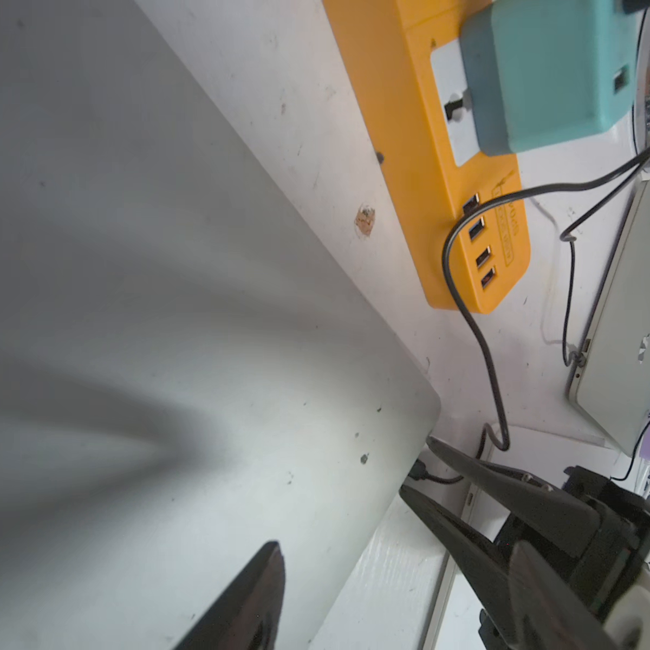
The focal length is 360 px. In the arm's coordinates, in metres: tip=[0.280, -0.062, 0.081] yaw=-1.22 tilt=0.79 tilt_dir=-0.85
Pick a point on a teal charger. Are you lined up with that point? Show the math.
Teal charger: pixel (550, 55)
Where the gripper would land if it went straight down: (271, 465)
Gap right in the picture ≈ 0.068 m
Gap up in the picture ≈ 0.126 m
Picture right, in the arm's axes = (cos(yaw), sin(yaw)) = (cos(-1.22), sin(-1.22)) = (0.344, -0.939)
Picture up, in the arm's axes = (-sin(yaw), cos(yaw)) = (0.939, 0.344)
Move = gap right × picture right + gap up × picture up = 0.068 × (0.344, -0.939) + 0.126 × (0.939, 0.344) = (0.142, -0.021) m
Target = tip + move = (0.280, -0.062) + (0.142, -0.021) = (0.422, -0.083) m
Length of the move = √(0.142² + (-0.021)²) = 0.144 m
Lined up (within 0.02 m)? 0.144 ≥ 0.02, so no
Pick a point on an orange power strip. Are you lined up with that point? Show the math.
Orange power strip: pixel (390, 34)
Where the gripper would land if it went straight down: (271, 465)
Gap right in the picture ≈ 0.038 m
Gap up in the picture ≈ 0.135 m
Picture right, in the arm's axes = (cos(yaw), sin(yaw)) = (cos(-1.22), sin(-1.22)) = (0.344, -0.939)
Picture up, in the arm's axes = (-sin(yaw), cos(yaw)) = (0.939, 0.344)
Move = gap right × picture right + gap up × picture up = 0.038 × (0.344, -0.939) + 0.135 × (0.939, 0.344) = (0.140, 0.011) m
Target = tip + move = (0.280, -0.062) + (0.140, 0.011) = (0.420, -0.051) m
Length of the move = √(0.140² + 0.011²) = 0.140 m
Lined up (within 0.02 m)? 0.140 ≥ 0.02, so no
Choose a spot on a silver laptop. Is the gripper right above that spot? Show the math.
Silver laptop: pixel (625, 348)
Where the gripper would land if it went straight down: (271, 465)
Gap right in the picture ≈ 0.393 m
Gap up in the picture ≈ -0.015 m (as if seen from straight overhead; perspective puts the point's pixel above the landing spot)
Picture right, in the arm's axes = (cos(yaw), sin(yaw)) = (cos(-1.22), sin(-1.22)) = (0.344, -0.939)
Picture up, in the arm's axes = (-sin(yaw), cos(yaw)) = (0.939, 0.344)
Move = gap right × picture right + gap up × picture up = 0.393 × (0.344, -0.939) + (-0.015) × (0.939, 0.344) = (0.121, -0.374) m
Target = tip + move = (0.280, -0.062) + (0.121, -0.374) = (0.401, -0.436) m
Length of the move = √(0.121² + (-0.374)²) = 0.393 m
Lined up (within 0.02 m)? 0.393 ≥ 0.02, so no
